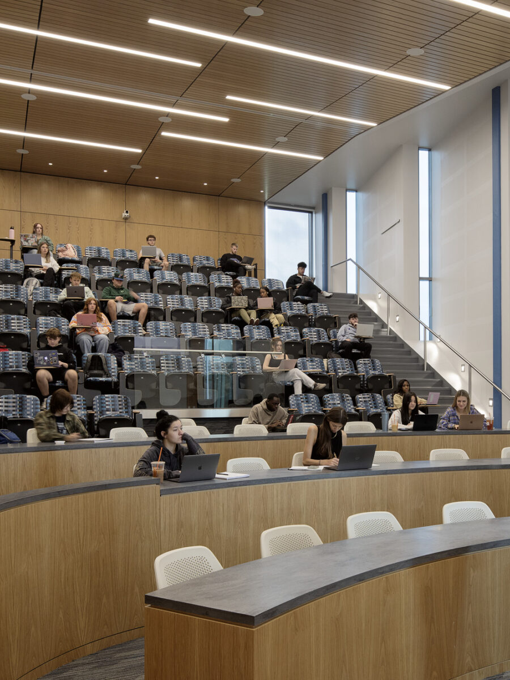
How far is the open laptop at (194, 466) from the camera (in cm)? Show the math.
Endpoints: (169, 479), (215, 476)
Physical size ≈ 31.1 cm
Size in the image = √((215 − 169)² + (479 − 476)²) = 46 px
Focal length ≈ 750 px
Depth = focal length × physical size ÷ size in the image = 750 × 31.1 ÷ 46 = 507.1 cm
